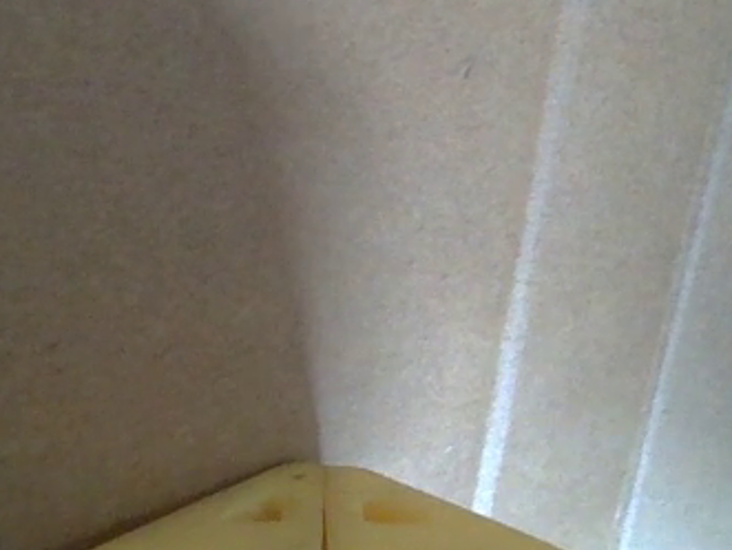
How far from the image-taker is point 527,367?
12.4 cm

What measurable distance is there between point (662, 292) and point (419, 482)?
5.0 centimetres

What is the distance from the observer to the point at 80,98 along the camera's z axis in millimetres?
65

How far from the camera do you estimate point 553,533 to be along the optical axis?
14.1 centimetres

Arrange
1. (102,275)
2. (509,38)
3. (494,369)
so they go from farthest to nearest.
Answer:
(494,369)
(509,38)
(102,275)

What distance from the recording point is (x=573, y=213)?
11.8 centimetres

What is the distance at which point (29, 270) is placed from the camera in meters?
0.07

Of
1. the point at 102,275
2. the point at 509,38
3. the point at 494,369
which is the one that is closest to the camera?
the point at 102,275

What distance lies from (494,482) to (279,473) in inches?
1.92

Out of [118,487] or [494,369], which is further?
[494,369]

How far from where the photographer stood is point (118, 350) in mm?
76

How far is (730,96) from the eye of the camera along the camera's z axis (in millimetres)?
131

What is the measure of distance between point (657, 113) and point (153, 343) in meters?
0.08

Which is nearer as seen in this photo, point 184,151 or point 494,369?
point 184,151

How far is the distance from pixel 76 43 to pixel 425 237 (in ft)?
0.16

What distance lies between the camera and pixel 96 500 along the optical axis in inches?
3.14

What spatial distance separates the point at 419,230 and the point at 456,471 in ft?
0.13

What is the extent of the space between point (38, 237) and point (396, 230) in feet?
0.14

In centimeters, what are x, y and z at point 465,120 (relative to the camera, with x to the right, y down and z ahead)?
(1.1, -1.7, 9.8)

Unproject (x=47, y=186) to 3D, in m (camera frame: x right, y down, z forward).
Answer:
(-0.024, -0.007, 0.065)

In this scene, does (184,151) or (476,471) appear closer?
(184,151)

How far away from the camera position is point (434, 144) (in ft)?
0.32

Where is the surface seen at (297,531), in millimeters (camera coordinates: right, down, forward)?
(-6, 22, 78)
